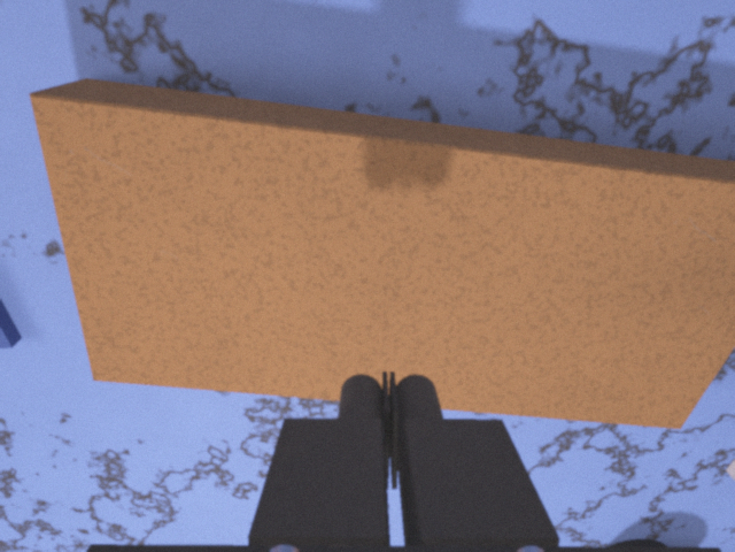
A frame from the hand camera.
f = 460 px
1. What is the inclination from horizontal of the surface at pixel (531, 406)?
Approx. 0°
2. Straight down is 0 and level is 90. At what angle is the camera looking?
Approx. 30°
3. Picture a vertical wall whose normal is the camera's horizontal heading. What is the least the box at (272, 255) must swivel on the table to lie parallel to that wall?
Approx. 7°
